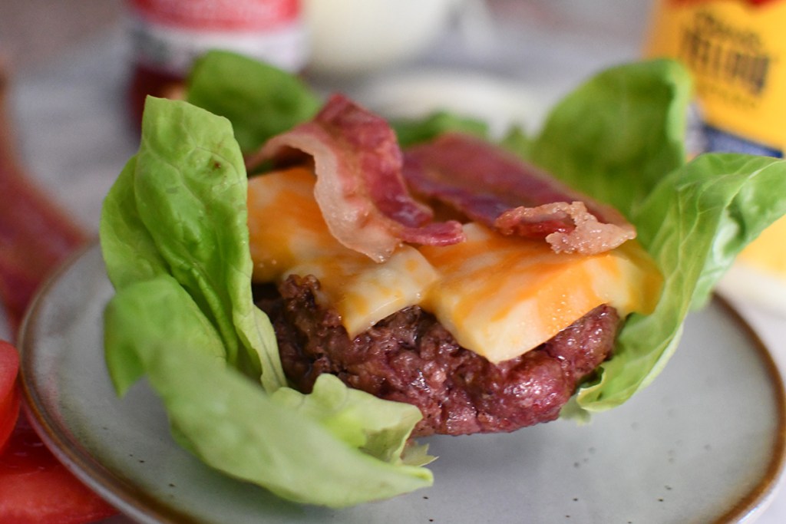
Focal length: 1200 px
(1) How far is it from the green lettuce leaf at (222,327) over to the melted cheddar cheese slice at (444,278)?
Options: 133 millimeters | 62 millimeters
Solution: 62 millimeters
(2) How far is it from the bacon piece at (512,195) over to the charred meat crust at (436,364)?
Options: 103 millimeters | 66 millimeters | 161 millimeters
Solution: 66 millimeters
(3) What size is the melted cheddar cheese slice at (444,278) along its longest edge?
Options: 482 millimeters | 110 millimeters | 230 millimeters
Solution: 110 millimeters
